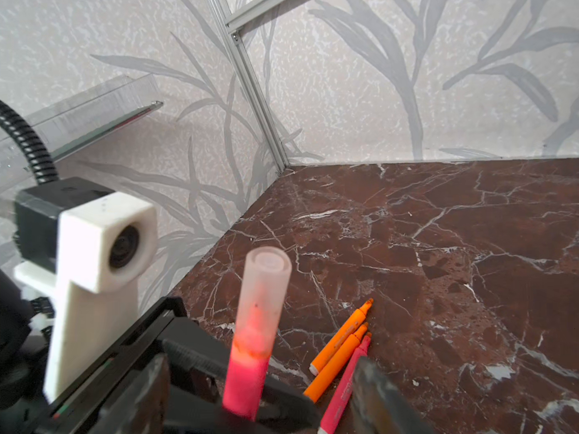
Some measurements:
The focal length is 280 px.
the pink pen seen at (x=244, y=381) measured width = 1.4 centimeters.
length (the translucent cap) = 3.7 centimeters.
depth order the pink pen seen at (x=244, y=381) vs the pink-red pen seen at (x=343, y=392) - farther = The pink-red pen.
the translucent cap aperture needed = 1.5 centimeters.
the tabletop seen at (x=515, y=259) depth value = 35.4 centimeters.
